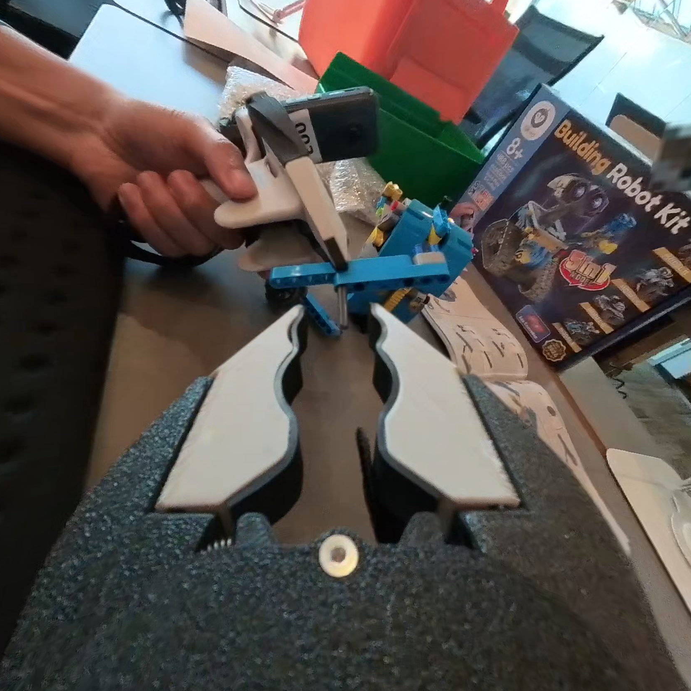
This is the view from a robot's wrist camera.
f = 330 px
Range to the dark table seen at (186, 332) in cm? No need to be exact.
That's 23 cm.

Of the open booklet seen at (483, 353) and the orange bag seen at (409, 30), which one is farther from the camera?
The orange bag is deeper.

Farther one, the short blue beam seen at (322, 319) or the surface at (406, 280)?
The short blue beam seen at (322, 319) is the more distant one.

